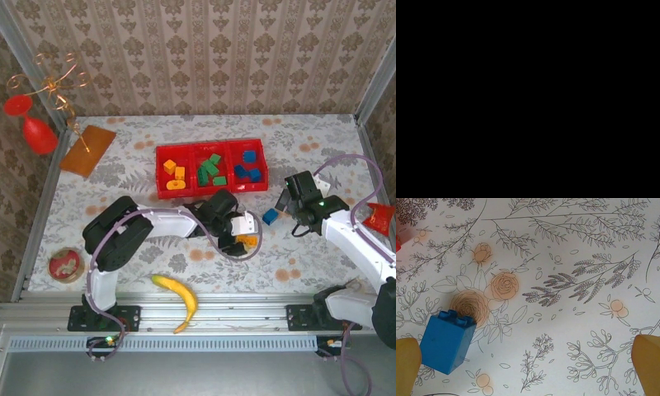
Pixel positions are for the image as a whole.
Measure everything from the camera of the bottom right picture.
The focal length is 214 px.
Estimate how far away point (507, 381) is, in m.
0.19
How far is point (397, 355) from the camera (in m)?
0.08
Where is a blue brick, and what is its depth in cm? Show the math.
Position in the image: (448, 343)
Opposite edges: (435, 369), (457, 312)
Apparent span = √((457 − 435)² + (369 − 312)²) = 61 px
Physical span ≈ 4.9 cm
Distance from the camera = focal length × physical span / apparent span = 214 × 4.9 / 61 = 17.2 cm
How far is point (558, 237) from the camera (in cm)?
20.4
